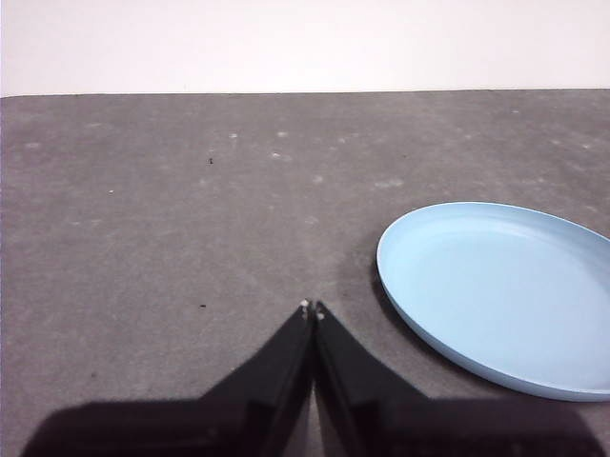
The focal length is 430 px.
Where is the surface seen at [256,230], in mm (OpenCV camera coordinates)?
(-49, 1, 381)

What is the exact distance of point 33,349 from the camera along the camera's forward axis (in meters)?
0.261

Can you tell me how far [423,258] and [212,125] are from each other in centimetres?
37.9

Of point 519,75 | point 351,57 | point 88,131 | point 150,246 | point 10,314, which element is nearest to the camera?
point 10,314

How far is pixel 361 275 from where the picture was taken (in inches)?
13.21

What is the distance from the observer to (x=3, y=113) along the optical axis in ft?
1.992

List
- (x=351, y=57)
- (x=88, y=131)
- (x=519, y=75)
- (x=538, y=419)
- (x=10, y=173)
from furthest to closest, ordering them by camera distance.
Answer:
1. (x=519, y=75)
2. (x=351, y=57)
3. (x=88, y=131)
4. (x=10, y=173)
5. (x=538, y=419)

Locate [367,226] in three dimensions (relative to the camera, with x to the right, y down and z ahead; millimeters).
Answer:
(51, -3, 396)

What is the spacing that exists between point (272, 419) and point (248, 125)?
22.50 inches

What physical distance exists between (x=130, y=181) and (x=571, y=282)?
0.413 m

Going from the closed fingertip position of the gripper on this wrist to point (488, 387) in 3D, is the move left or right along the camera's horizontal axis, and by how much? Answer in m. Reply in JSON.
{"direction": "right", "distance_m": 0.102}

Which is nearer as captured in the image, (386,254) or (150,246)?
(386,254)

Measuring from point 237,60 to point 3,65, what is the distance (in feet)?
1.155

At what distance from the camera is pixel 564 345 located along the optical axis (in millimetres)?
275

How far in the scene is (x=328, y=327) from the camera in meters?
0.111

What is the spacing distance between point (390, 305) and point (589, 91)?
2.472 feet

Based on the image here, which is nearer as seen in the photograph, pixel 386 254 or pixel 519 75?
pixel 386 254

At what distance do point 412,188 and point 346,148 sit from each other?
0.124 metres

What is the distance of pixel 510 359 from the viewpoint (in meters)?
0.265

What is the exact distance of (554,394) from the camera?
0.767ft

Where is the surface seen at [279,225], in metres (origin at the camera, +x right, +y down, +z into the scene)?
(-0.029, -0.004, 0.391)

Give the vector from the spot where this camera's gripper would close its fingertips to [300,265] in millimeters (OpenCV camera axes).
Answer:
(-9, 2, 210)

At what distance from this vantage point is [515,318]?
294 mm

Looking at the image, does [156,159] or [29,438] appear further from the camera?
[156,159]

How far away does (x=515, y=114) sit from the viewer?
68.3 cm

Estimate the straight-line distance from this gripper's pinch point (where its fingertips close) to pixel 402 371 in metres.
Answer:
0.150

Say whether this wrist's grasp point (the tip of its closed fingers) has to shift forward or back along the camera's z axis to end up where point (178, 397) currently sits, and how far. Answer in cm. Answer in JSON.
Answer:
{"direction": "forward", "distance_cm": 10.4}
